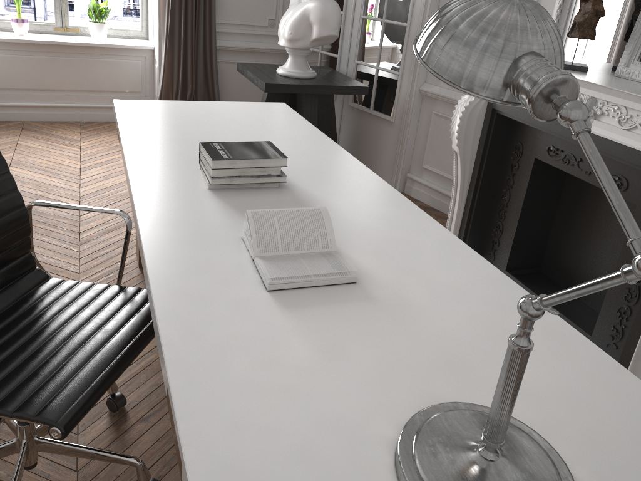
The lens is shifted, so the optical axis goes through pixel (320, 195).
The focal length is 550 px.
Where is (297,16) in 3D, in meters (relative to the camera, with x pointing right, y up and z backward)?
(-0.16, 1.19, -3.67)

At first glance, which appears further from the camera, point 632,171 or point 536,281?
point 536,281

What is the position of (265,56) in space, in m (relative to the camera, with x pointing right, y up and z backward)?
(-0.50, 1.24, -4.96)

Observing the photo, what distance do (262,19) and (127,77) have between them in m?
1.31

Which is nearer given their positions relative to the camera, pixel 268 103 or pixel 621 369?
pixel 621 369

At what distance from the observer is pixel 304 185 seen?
6.35 feet

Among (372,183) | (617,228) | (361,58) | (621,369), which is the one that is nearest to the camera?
(621,369)

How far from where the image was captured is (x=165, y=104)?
2777mm

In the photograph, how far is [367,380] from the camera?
103 cm

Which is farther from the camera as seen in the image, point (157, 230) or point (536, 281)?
point (536, 281)

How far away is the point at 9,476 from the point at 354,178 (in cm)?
142

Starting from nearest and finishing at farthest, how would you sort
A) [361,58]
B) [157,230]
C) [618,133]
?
1. [157,230]
2. [618,133]
3. [361,58]

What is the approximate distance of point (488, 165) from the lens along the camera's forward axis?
3.01m

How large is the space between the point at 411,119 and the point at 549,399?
3.00m

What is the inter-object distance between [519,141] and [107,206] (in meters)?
2.40

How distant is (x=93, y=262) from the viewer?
2.74 m

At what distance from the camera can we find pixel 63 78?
15.6 ft

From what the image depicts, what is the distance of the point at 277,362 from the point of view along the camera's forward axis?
3.44 feet

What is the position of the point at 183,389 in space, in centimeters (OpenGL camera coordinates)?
(-24, -33, -96)

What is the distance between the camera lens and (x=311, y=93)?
146 inches

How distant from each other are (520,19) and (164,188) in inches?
51.4

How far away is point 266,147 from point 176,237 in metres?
0.58

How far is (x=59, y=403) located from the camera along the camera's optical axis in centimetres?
115
